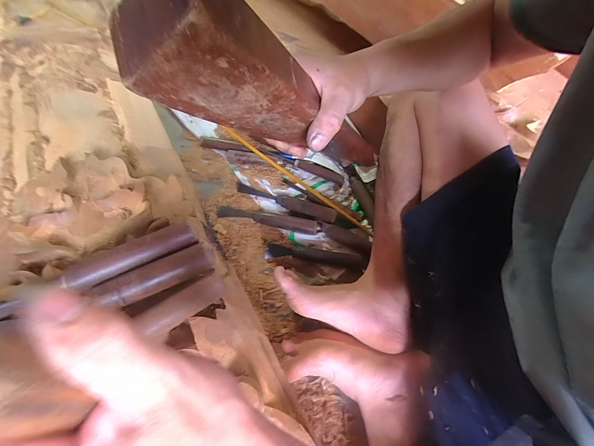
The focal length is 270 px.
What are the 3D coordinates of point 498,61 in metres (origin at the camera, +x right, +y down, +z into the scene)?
(0.246, -0.198, 0.328)

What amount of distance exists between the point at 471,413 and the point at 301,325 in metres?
0.237

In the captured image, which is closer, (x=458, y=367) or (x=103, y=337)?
(x=103, y=337)

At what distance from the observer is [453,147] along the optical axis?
1.229 ft

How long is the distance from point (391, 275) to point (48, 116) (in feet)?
1.918

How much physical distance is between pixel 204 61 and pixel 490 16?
1.137ft

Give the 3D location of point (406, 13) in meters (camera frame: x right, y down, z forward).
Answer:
(0.289, -0.552, 0.704)

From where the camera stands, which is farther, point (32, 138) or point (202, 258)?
point (32, 138)

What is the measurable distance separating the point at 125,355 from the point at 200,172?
1.840 ft

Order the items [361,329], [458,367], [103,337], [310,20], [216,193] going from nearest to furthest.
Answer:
[103,337] → [458,367] → [361,329] → [216,193] → [310,20]

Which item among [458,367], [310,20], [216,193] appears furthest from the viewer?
[310,20]

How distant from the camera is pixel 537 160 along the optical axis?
23.5 centimetres

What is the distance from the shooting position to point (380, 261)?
420 mm

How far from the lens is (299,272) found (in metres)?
0.509

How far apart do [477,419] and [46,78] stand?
787 millimetres

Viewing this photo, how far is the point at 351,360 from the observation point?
36.5 centimetres

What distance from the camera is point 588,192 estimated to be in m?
0.197

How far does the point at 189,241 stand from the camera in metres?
0.276

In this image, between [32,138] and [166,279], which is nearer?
[166,279]

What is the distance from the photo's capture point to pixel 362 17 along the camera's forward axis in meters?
0.747

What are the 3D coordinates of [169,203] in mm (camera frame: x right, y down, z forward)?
(-170, -26, 357)

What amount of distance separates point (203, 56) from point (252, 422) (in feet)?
0.581

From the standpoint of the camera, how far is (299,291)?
0.399 metres
